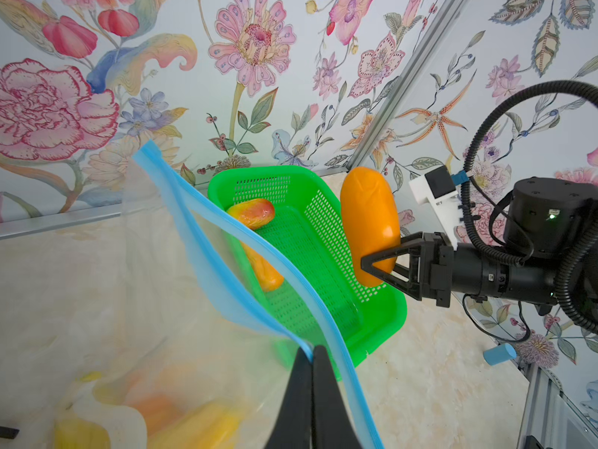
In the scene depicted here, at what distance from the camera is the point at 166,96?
394 mm

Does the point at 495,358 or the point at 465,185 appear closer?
the point at 465,185

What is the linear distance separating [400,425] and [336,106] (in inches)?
25.32

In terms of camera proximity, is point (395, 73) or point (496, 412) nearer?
point (496, 412)

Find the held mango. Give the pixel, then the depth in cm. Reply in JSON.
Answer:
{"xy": [369, 221], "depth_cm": 31.1}

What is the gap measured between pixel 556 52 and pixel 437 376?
670mm

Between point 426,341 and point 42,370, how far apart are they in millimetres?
622

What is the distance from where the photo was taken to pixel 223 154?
0.54 m

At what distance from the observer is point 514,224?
235 millimetres

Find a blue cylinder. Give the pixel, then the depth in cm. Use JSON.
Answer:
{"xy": [499, 354], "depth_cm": 54.7}

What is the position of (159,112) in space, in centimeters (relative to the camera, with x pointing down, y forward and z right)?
(-16.5, 40.7, -21.8)

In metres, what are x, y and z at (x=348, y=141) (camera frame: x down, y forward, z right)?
(-0.252, 0.800, 0.164)

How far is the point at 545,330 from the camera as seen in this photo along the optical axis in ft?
1.97

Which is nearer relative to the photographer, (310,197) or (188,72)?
(188,72)

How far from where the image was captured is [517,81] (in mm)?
537

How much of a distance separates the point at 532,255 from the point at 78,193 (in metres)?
0.62

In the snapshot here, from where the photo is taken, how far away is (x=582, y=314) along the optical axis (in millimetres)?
218

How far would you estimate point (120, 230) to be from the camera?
435 millimetres

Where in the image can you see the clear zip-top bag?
[230,279]

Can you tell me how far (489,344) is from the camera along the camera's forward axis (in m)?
0.61
